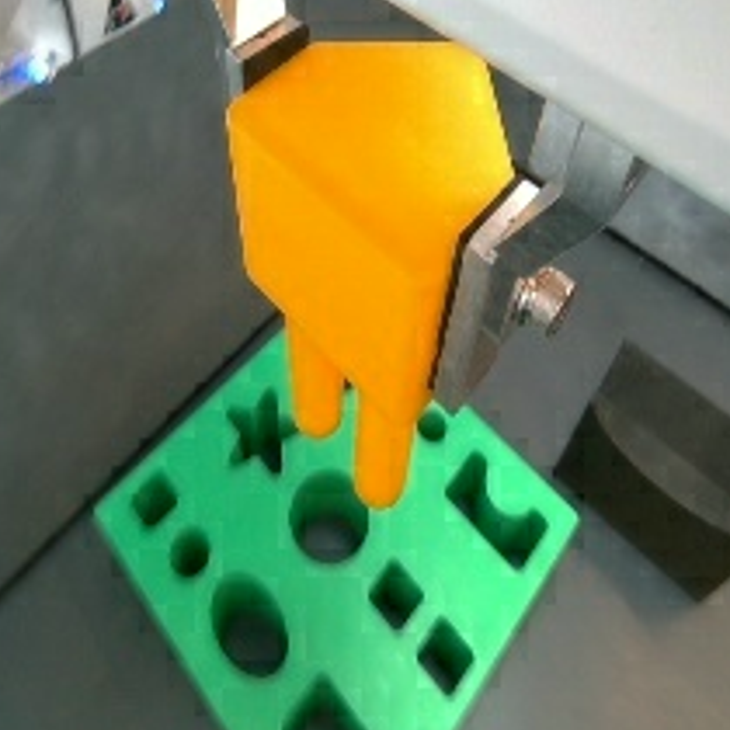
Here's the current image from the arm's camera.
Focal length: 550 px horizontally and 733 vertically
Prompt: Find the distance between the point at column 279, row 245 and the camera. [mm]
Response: 141 mm

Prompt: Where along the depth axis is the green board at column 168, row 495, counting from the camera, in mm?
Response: 384 mm

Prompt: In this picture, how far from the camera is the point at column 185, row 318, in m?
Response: 0.444 m

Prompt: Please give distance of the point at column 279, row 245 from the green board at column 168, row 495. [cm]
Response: 28.8 cm

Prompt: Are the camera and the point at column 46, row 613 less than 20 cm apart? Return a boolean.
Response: false

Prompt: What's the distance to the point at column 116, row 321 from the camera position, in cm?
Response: 42.1 cm

